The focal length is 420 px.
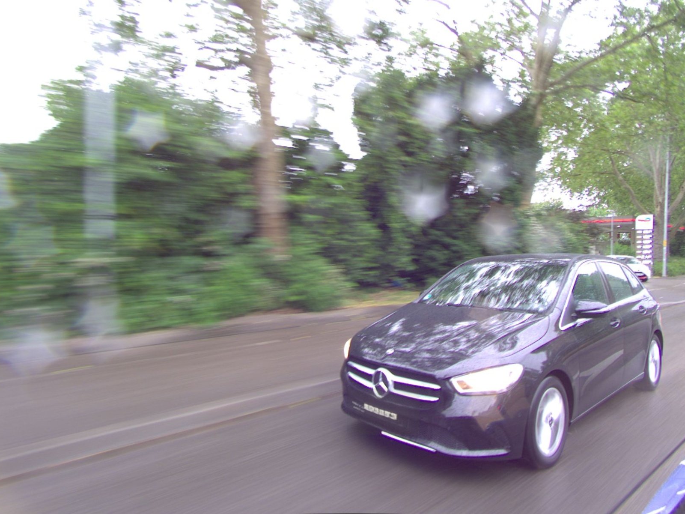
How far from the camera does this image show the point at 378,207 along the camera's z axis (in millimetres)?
13106

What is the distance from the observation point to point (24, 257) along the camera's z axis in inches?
252

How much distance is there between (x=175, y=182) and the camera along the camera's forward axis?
857 cm

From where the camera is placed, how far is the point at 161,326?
7.47 meters

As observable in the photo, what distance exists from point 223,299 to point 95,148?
10.5 feet

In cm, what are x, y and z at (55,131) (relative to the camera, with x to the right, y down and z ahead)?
(-474, -200, 714)

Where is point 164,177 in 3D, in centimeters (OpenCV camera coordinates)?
(-291, -126, 702)

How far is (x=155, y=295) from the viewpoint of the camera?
746 centimetres

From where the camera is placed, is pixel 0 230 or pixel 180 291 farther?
pixel 180 291

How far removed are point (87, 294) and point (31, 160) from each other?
6.94 ft

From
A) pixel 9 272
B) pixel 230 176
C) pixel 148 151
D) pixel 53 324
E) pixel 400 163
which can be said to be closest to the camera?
pixel 9 272

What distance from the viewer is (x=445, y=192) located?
48.3 feet

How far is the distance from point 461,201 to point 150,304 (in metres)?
9.29

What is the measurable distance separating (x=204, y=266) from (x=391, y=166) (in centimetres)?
588

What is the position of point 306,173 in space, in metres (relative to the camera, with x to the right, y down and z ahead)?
(-0.84, -1.88, 9.98)

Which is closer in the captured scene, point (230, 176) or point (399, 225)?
point (230, 176)

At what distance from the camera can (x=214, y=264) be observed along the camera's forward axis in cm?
942

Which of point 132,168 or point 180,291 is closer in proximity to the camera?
point 132,168

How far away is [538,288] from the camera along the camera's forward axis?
5826 millimetres

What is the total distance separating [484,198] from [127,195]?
1016 cm

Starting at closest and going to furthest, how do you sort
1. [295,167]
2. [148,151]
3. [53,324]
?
[53,324], [148,151], [295,167]

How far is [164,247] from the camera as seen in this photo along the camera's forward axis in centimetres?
876

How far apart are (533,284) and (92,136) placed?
7262mm
